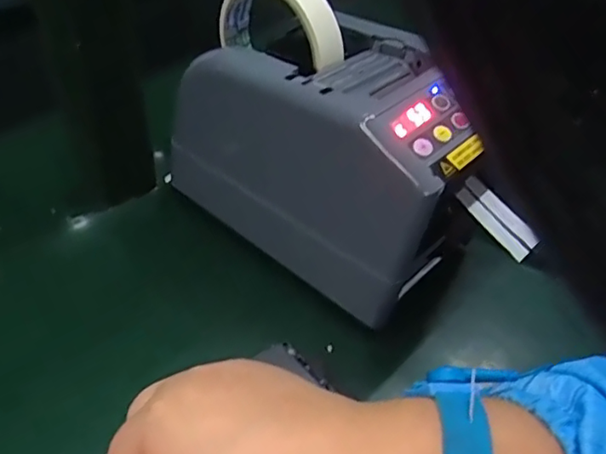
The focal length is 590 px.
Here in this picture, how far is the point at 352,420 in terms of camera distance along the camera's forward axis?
0.219 meters

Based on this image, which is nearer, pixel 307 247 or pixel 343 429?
pixel 343 429

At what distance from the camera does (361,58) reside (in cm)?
35.9

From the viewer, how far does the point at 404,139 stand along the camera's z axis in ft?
0.933

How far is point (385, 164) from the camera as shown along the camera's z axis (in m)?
0.289

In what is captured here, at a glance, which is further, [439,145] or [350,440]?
[439,145]

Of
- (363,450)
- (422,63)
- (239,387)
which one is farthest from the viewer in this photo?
(422,63)

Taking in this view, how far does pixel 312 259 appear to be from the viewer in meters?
0.359

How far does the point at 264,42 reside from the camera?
413mm

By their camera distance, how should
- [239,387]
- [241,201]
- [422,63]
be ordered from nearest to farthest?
[239,387]
[422,63]
[241,201]

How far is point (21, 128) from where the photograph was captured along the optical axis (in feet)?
3.235

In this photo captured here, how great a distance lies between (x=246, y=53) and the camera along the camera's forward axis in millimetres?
339

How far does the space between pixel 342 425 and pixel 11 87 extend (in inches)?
37.09

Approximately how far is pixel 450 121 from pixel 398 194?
0.048m

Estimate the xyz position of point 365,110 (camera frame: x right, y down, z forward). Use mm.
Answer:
(31, -58, 292)

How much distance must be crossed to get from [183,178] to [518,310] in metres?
0.257

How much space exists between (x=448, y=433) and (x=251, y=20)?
11.61 inches

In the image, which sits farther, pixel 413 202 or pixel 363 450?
pixel 413 202

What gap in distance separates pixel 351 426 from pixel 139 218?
245mm

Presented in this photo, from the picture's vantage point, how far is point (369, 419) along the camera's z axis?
22.0cm

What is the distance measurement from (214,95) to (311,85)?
0.077 m

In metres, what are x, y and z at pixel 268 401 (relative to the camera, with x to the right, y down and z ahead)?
(-0.013, 0.066, 0.224)

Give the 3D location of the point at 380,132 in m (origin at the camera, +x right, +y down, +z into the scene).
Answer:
(0.038, -0.046, 0.285)
